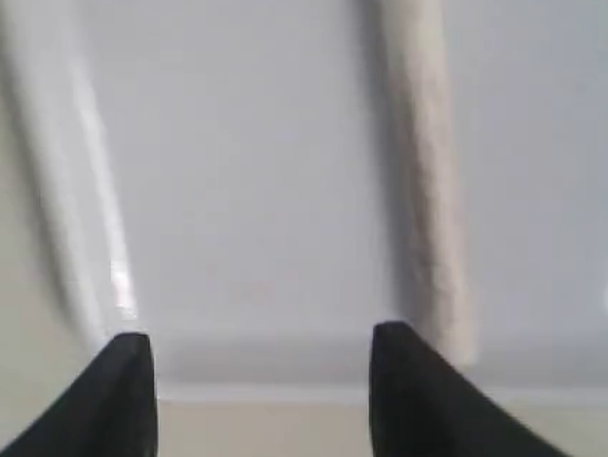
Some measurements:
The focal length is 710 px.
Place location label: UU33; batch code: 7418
> Please report the distance between the lens and the spot at pixel (159, 195). Measure in millimetres.
213 mm
> What depth does the camera see the white tray located at (225, 84) at in millimetres?
197 mm
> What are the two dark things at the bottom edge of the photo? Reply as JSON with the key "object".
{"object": "gripper fingers"}
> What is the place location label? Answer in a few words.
UU33
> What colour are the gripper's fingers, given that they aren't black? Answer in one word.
Black
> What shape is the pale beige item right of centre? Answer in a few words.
Long, thin stick shape
